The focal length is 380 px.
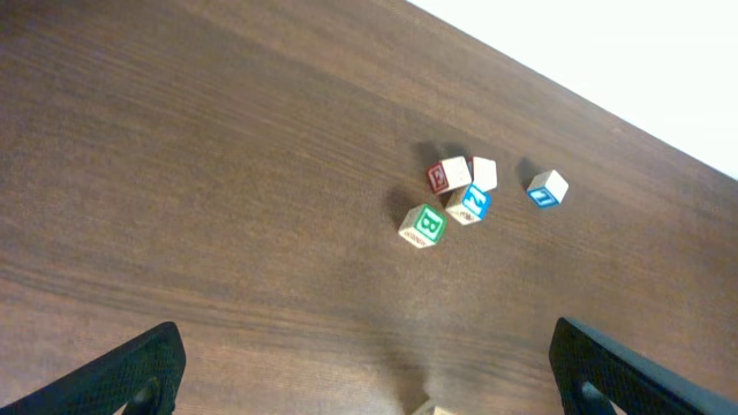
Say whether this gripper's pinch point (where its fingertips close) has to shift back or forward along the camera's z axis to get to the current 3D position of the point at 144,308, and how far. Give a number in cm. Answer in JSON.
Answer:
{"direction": "forward", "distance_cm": 18.9}

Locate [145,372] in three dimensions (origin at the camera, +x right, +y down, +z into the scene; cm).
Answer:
(-4.8, 3.5, 8.0)

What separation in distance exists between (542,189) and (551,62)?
0.198 meters

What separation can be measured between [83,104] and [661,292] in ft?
2.378

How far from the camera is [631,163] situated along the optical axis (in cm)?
57.9

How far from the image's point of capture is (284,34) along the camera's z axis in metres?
0.387

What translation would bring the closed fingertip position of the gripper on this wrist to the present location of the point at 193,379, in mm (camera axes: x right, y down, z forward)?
(-135, 99, 191)

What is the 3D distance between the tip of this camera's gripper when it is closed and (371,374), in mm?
274

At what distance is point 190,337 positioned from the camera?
0.958ft

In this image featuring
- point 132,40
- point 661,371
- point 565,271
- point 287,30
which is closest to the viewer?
point 661,371

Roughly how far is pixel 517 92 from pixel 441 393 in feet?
1.282

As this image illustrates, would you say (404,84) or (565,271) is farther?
(565,271)

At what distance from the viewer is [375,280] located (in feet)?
1.194

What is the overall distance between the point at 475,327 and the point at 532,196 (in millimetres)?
184

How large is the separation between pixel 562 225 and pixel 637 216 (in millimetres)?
164

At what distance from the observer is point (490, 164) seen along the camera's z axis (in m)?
0.418

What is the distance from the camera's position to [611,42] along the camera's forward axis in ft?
1.553

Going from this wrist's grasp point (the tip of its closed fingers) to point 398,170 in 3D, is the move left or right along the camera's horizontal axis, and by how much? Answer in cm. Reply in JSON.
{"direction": "right", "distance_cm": 3.1}

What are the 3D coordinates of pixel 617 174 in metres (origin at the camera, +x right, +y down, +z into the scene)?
(0.371, -0.050, 0.557)

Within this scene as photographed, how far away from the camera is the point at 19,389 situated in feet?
0.809

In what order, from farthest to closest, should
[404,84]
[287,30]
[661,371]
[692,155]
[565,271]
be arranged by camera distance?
1. [692,155]
2. [565,271]
3. [404,84]
4. [287,30]
5. [661,371]

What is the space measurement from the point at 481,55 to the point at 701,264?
1.610ft

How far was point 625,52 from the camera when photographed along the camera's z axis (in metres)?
0.484

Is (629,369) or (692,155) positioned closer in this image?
(629,369)

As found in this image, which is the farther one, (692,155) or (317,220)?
(692,155)

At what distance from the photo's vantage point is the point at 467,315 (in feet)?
1.304

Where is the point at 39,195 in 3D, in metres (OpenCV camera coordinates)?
(-0.245, -0.010, 0.274)
